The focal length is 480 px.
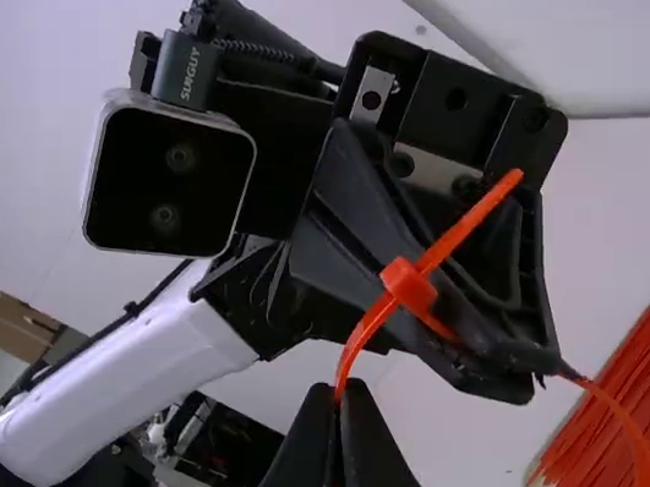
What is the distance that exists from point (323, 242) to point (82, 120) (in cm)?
76.5

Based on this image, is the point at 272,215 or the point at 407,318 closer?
the point at 407,318

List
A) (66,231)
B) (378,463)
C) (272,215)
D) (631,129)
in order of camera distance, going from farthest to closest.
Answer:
(66,231) > (631,129) > (272,215) > (378,463)

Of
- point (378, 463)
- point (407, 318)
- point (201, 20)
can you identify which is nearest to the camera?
point (378, 463)

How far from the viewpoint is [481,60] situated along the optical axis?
0.825 metres

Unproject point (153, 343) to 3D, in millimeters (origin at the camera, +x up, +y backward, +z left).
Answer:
(-54, -265, 93)

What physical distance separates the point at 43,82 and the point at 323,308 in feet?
2.549

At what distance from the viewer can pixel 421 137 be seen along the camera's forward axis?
0.146 m

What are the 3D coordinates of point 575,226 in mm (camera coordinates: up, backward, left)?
(23, -669, -356)

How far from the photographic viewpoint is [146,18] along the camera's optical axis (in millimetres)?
742

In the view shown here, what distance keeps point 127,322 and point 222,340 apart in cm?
7.3

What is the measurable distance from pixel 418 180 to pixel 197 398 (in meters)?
1.821

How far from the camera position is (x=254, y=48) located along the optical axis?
192mm

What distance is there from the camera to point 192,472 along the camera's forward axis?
1777mm

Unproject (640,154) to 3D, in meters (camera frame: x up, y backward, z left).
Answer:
(0.121, -0.634, -0.429)

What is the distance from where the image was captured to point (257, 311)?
24.5 cm

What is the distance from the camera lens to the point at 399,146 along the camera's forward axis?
131mm

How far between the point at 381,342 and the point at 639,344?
1.426 ft

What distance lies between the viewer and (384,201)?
0.109 metres

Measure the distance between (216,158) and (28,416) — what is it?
0.813 ft

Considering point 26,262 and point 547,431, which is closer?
point 547,431

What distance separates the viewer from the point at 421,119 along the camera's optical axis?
144 mm

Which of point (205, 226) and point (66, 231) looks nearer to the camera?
point (205, 226)
